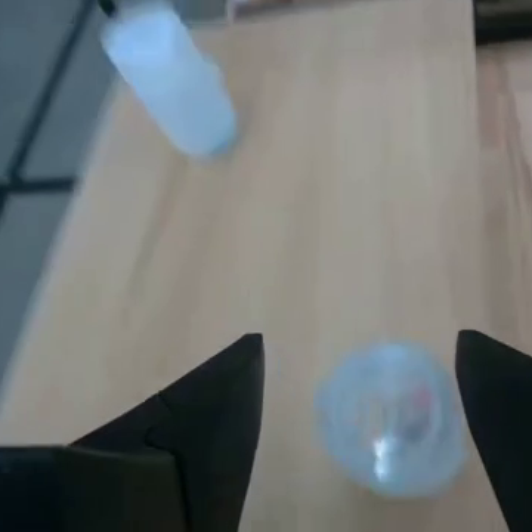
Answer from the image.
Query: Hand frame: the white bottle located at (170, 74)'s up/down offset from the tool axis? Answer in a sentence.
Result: The vertical component of the white bottle located at (170, 74)'s offset from the gripper axis, in the wrist image, is 6.4 cm up.
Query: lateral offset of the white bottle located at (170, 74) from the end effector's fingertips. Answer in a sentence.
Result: The off-center distance of the white bottle located at (170, 74) from the gripper centerline is 6.8 cm to the left.
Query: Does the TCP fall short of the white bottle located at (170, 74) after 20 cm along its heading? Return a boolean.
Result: False
